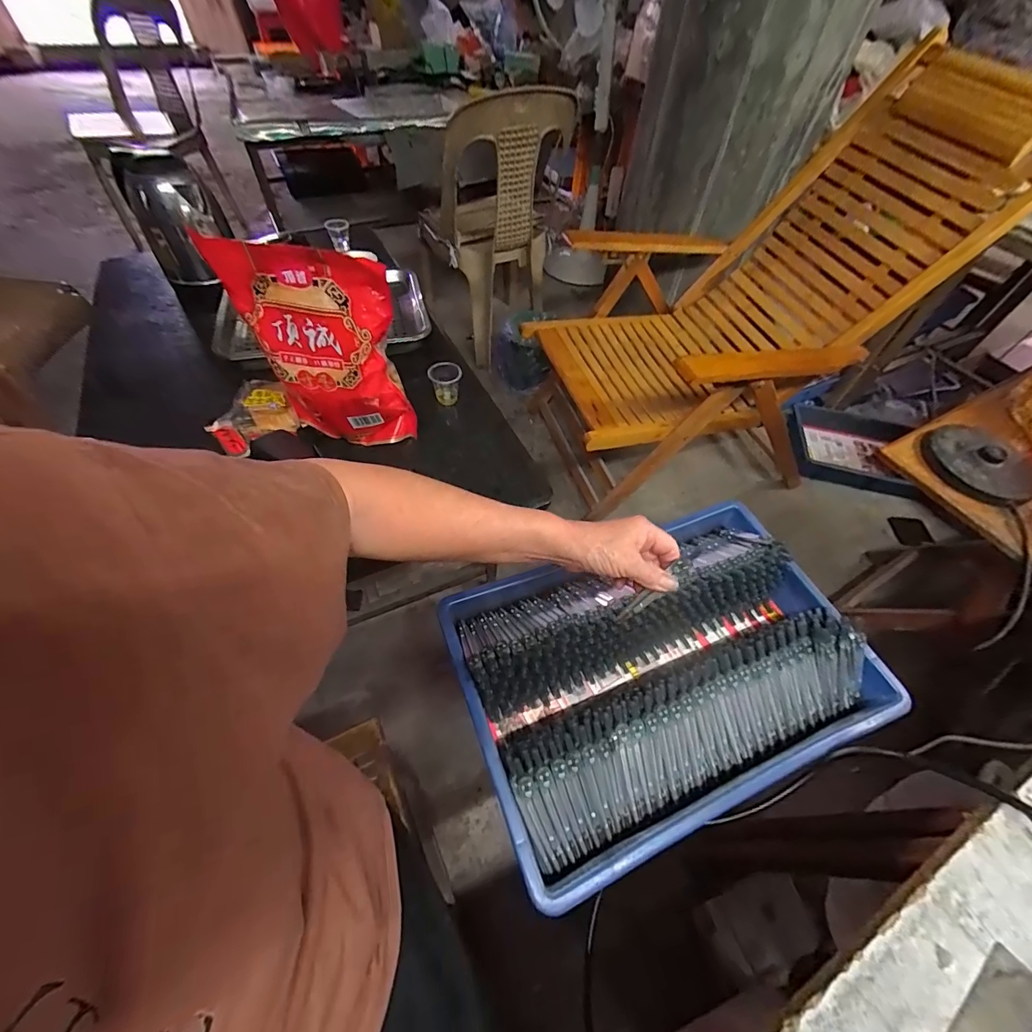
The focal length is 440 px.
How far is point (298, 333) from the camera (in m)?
0.530
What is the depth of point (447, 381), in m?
0.706
